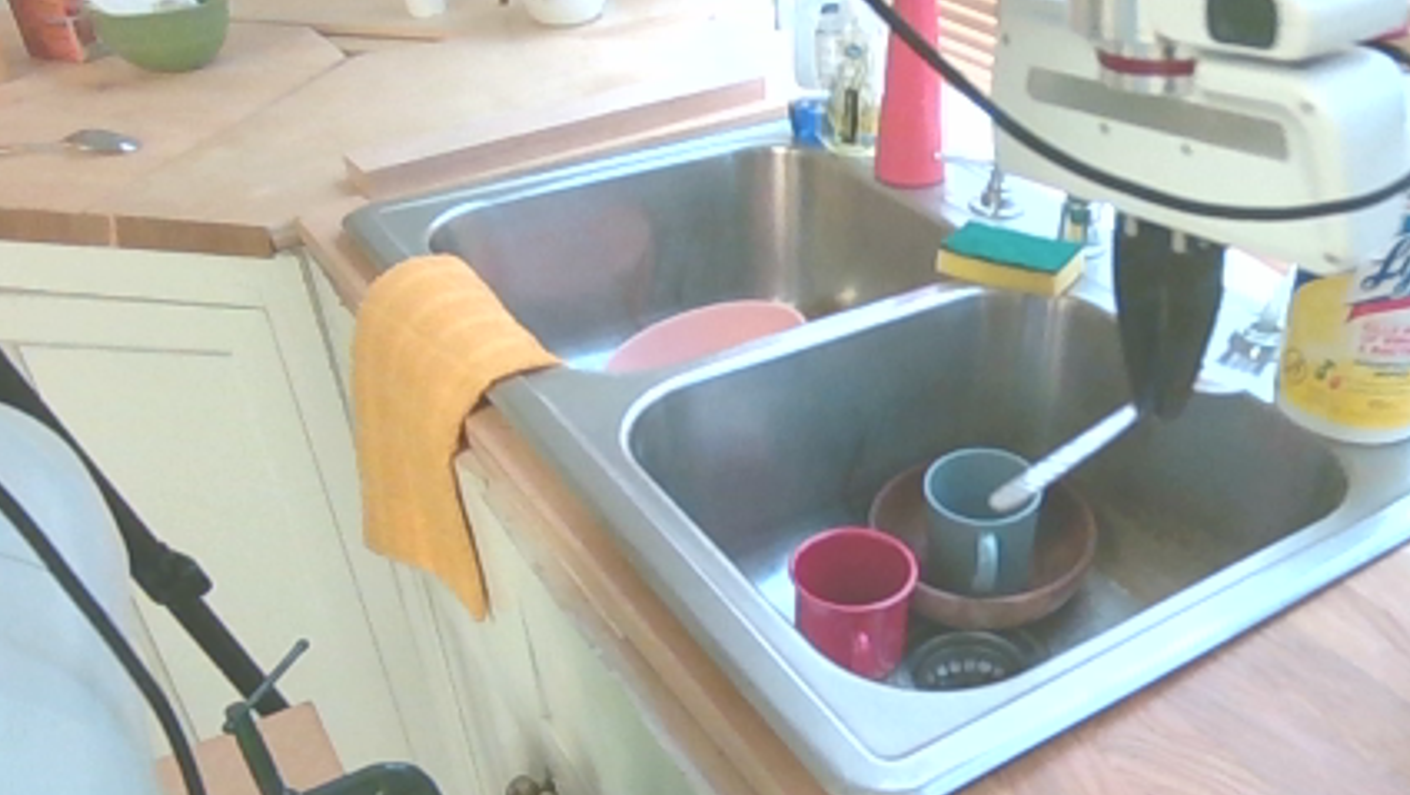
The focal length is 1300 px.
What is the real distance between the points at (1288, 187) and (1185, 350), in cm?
11.5
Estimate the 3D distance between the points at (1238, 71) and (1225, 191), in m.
0.05
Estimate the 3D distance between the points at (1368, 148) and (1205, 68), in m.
0.07
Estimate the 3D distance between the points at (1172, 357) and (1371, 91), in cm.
15.2
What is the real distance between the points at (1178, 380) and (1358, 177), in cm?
14.6
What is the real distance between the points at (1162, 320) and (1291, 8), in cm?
16.5
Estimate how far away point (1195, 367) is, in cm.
59.8
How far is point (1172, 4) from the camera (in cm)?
46.9
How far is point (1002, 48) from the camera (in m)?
0.58
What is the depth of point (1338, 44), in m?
0.46
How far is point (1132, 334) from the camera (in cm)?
59.7
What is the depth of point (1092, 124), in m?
0.55
